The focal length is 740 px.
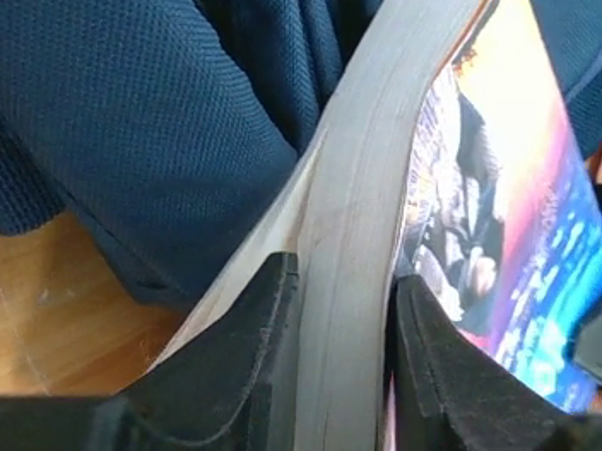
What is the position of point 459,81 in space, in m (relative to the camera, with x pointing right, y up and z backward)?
(0.034, 0.031, -0.157)

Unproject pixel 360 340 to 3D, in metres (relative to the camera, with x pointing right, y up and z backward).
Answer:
(0.011, -0.020, -0.132)

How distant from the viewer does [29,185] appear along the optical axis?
144mm

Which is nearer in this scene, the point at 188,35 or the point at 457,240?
the point at 188,35

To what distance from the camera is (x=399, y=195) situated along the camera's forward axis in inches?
5.44

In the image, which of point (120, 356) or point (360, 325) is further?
point (120, 356)

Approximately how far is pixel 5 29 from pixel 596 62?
0.850ft

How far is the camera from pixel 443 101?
0.499 feet

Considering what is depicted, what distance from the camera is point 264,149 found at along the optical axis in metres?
0.14

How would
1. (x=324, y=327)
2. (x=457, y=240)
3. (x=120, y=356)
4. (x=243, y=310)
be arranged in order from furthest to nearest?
(x=120, y=356) → (x=457, y=240) → (x=324, y=327) → (x=243, y=310)

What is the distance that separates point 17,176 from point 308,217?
5.5cm

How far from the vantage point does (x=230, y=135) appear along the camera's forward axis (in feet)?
0.43

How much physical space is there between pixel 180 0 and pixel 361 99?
4.7 centimetres

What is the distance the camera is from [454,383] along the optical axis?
87 millimetres

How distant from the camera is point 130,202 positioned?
134mm

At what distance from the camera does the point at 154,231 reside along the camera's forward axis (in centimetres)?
14.1

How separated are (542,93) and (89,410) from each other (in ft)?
0.59

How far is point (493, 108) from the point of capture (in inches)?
6.77

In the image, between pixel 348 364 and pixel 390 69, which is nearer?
pixel 348 364

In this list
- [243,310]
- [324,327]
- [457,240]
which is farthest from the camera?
[457,240]

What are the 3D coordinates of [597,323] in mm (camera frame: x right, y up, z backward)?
(116, -38, -282)

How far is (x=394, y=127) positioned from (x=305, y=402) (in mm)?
55

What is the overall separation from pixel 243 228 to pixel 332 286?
0.077ft
